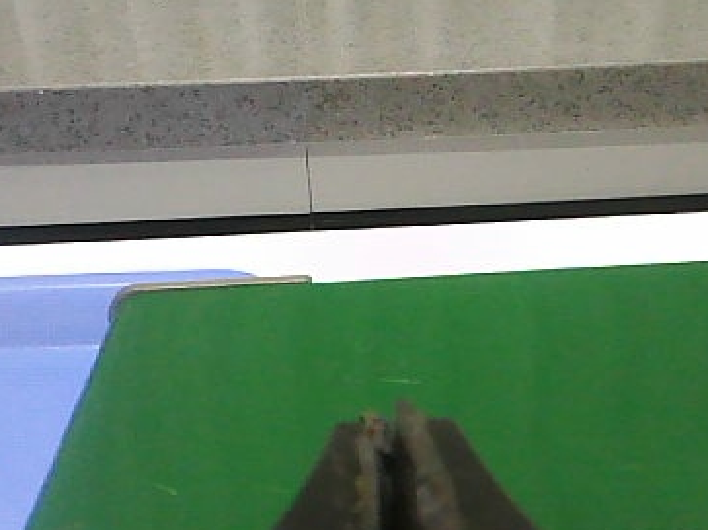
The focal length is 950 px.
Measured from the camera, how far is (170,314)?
36.6 cm

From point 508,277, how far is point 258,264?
20.6 cm

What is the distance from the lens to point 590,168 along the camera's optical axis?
56.9 cm

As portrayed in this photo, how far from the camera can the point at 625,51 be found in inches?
21.76

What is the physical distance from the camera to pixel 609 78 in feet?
1.75

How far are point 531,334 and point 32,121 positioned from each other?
13.28 inches

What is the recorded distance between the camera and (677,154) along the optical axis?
564mm

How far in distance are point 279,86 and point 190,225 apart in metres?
0.11

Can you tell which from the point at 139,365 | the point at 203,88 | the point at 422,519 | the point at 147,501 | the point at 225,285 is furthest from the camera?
the point at 203,88

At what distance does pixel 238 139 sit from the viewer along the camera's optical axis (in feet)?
1.82

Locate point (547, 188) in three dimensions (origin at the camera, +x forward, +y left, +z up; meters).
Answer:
(0.577, -0.117, 0.047)

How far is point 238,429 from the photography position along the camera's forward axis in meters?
0.30

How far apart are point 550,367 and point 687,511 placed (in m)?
0.08

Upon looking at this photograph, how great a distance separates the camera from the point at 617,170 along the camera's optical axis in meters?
0.57

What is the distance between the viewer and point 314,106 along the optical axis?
0.54 meters

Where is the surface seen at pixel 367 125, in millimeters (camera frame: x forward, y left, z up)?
(551, -8, 80)

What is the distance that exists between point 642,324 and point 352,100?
0.25 m

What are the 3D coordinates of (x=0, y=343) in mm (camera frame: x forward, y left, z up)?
(473, 171, -38)

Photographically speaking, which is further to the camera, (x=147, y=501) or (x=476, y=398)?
(x=476, y=398)

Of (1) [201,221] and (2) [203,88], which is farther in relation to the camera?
(1) [201,221]

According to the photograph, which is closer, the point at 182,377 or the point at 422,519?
the point at 422,519

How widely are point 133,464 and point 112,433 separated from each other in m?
0.02

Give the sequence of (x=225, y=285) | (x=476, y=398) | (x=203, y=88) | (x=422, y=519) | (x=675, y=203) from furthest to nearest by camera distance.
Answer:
(x=675, y=203), (x=203, y=88), (x=225, y=285), (x=476, y=398), (x=422, y=519)
